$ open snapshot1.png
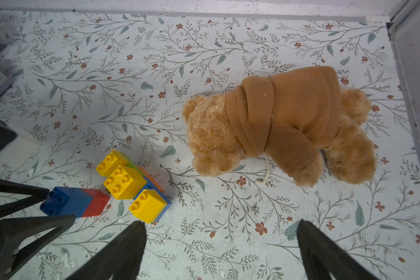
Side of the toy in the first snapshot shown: left.
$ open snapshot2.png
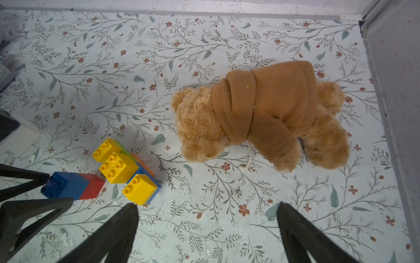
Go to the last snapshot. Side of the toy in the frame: left.
